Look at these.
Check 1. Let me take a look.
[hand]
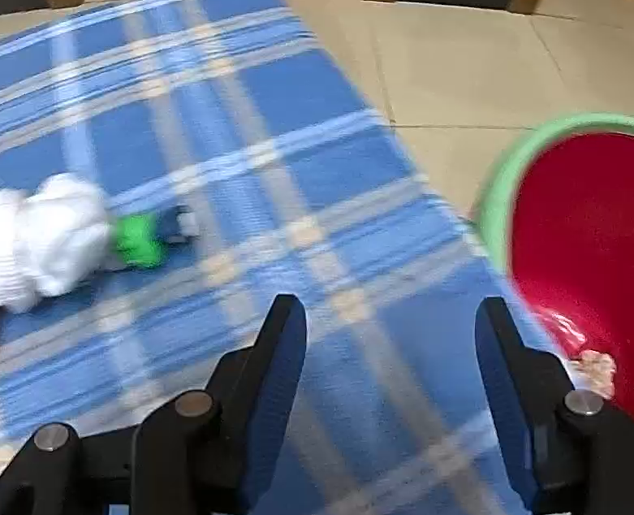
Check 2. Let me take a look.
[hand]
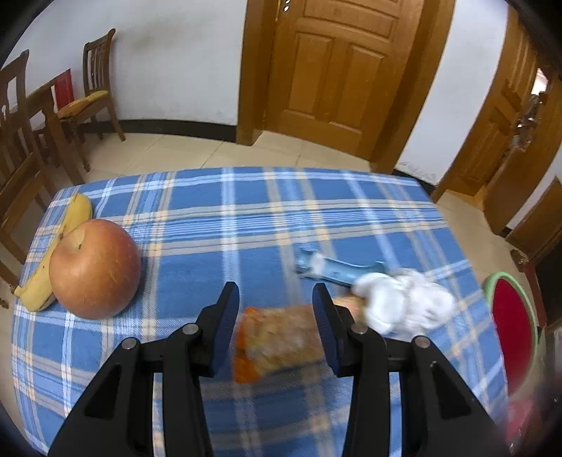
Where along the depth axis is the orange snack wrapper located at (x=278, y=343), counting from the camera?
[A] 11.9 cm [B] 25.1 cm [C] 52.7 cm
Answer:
A
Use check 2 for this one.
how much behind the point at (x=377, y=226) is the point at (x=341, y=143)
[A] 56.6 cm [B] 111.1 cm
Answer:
B
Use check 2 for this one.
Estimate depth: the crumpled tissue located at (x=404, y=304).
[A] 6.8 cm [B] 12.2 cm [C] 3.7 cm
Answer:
B
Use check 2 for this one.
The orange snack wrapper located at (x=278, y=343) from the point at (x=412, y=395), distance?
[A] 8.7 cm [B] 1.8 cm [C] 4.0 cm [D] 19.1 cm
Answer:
A
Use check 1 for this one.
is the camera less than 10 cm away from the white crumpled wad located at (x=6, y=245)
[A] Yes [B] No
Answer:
B
